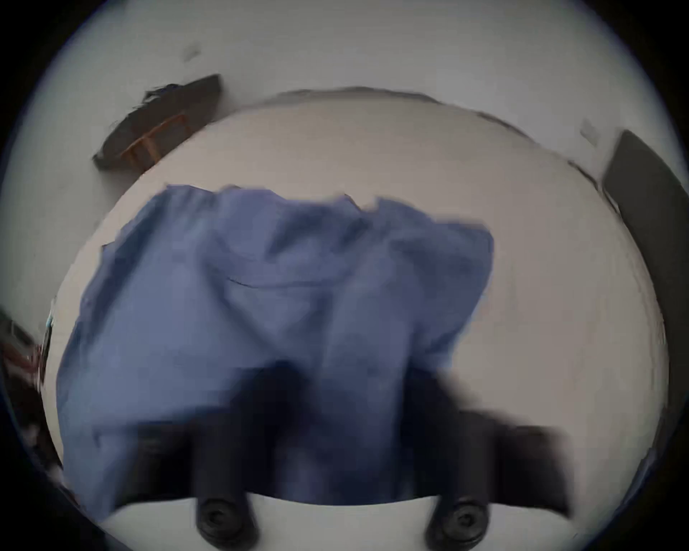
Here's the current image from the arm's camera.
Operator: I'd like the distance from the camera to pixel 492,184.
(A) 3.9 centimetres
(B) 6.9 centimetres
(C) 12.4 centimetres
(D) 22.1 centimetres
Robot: D
